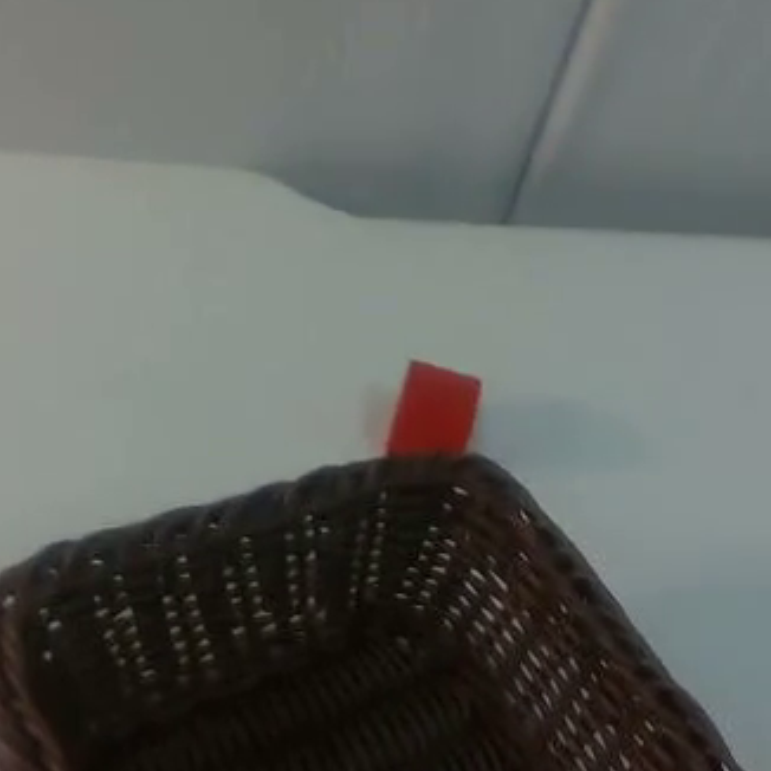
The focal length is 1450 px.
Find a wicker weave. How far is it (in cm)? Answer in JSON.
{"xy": [355, 679], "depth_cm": 48.8}
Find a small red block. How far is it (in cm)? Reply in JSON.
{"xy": [441, 398], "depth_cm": 55.1}
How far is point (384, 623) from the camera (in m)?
0.501
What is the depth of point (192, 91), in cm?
62.6
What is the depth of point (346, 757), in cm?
46.8
